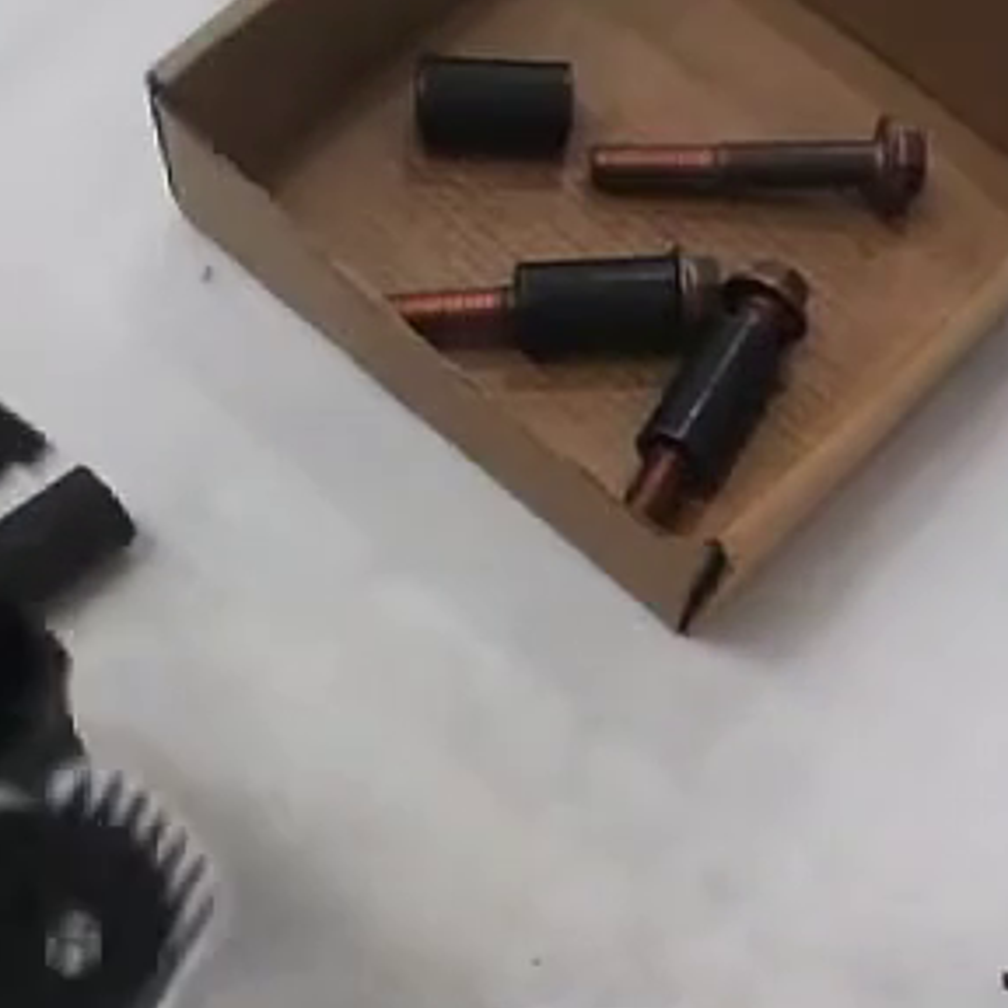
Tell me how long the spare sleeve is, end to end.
That's around 34 mm.

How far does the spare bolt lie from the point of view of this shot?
383 mm or so.

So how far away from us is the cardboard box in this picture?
About 332 mm from the camera.

